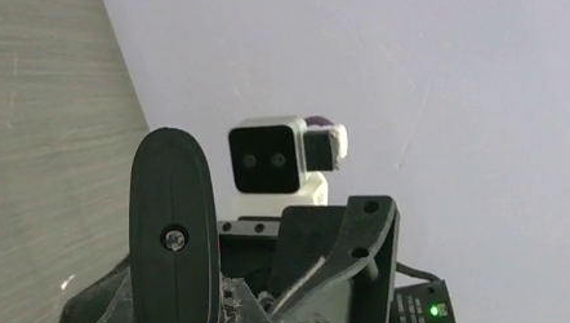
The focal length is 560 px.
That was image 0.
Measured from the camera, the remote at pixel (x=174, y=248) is 0.093 m away.
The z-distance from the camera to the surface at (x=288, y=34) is 0.785 m.
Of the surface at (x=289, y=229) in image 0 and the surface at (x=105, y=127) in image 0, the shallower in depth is the surface at (x=289, y=229) in image 0.
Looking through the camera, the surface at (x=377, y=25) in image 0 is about 0.761 m away.
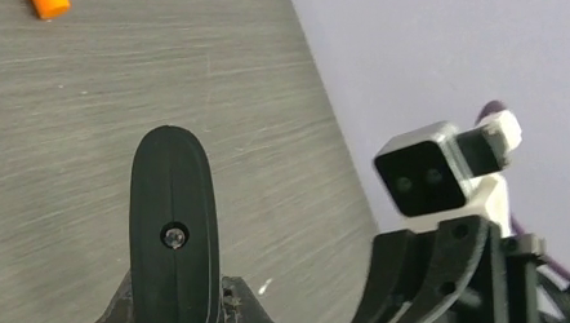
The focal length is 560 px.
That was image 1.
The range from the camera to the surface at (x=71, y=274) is 0.383 m.
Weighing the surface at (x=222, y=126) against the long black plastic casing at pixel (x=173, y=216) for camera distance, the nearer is the long black plastic casing at pixel (x=173, y=216).
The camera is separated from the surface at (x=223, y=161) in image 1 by 0.571 m.
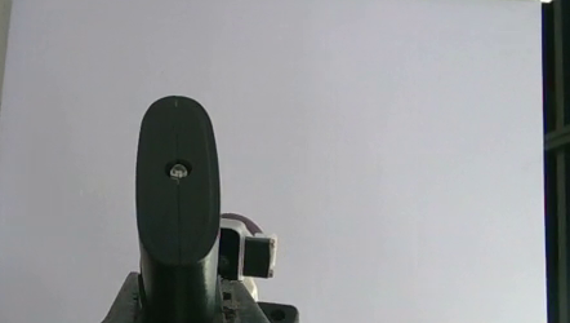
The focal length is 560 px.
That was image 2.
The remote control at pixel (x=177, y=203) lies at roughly 0.092 m from the camera.
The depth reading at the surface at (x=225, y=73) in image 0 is 0.808 m.
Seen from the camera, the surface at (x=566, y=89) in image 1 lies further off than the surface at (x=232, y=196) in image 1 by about 0.143 m.
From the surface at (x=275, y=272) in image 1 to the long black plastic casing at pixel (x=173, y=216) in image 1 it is 0.500 m.
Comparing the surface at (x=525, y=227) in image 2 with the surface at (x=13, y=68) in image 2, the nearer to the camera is the surface at (x=13, y=68) in image 2.
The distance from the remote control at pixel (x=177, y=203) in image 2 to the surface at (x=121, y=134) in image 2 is 0.833 m.
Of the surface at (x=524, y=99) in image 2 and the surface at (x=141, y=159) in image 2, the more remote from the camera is the surface at (x=524, y=99) in image 2.
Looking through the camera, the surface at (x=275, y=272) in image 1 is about 0.579 m away.
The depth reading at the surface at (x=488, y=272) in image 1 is 0.249 m.
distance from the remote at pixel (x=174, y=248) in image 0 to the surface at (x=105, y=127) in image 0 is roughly 0.643 m
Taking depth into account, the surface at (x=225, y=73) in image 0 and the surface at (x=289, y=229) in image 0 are 0.547 m apart.
